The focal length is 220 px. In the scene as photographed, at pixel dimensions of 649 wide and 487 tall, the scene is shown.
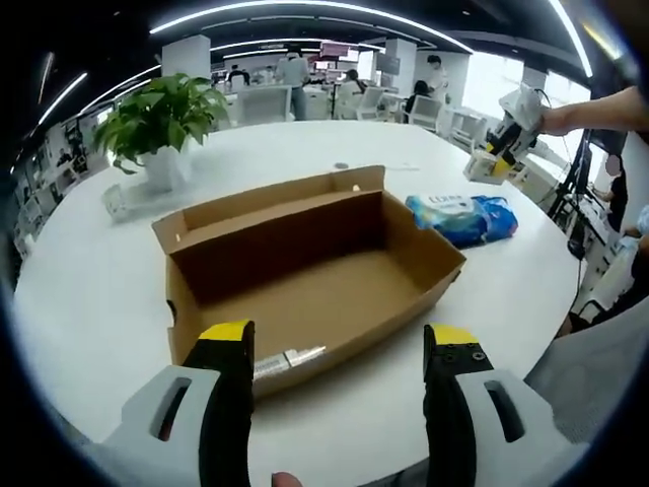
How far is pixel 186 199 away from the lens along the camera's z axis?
1.360 feet

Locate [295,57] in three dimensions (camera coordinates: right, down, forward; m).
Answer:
(-0.483, -2.252, 1.998)

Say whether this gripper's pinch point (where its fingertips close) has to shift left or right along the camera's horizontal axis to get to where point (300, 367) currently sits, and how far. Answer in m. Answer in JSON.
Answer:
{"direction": "left", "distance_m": 0.024}

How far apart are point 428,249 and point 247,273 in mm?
233

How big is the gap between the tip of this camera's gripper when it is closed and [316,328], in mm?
121

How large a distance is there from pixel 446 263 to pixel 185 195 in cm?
54.8

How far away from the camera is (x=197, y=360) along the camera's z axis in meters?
0.06

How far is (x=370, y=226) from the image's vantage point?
0.32m

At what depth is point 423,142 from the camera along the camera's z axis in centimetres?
83.7

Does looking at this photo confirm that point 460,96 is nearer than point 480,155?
No

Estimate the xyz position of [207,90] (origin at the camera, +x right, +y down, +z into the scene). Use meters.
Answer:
(-0.330, -0.378, 0.394)

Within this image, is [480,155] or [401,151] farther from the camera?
[401,151]

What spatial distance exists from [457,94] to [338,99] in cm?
376.3

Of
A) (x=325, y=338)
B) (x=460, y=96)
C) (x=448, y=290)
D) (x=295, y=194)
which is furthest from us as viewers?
(x=460, y=96)

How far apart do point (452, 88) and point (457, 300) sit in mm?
6158

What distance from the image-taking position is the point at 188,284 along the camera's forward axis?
0.21m

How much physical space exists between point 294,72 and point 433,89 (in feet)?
6.57

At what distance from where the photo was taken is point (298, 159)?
1.879 feet

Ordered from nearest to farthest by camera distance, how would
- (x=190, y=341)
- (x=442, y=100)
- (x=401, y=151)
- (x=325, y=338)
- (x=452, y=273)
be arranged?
(x=190, y=341)
(x=452, y=273)
(x=325, y=338)
(x=401, y=151)
(x=442, y=100)

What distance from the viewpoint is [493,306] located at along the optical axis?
253mm

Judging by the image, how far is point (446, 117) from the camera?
2.69 metres

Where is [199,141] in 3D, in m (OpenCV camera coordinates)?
(-0.342, -0.239, 0.431)

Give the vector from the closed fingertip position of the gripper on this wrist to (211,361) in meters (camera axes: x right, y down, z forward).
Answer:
(-0.045, -0.002, -0.062)

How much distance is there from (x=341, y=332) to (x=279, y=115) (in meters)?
1.86

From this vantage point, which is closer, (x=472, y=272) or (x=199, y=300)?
(x=199, y=300)

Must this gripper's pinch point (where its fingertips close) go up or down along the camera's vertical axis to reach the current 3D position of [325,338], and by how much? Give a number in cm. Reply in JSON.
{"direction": "down", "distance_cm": 6.5}

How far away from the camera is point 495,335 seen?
21.7 centimetres
